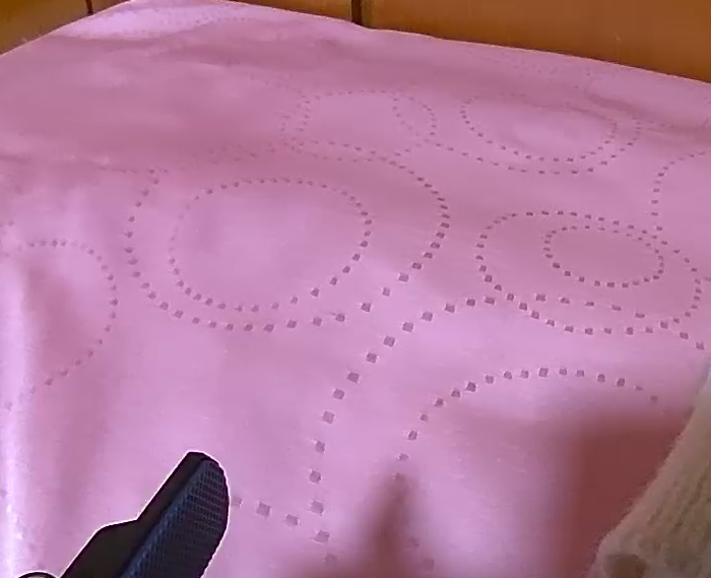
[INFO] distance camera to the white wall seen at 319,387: White wall not found
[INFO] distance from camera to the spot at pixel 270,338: 0.246 metres
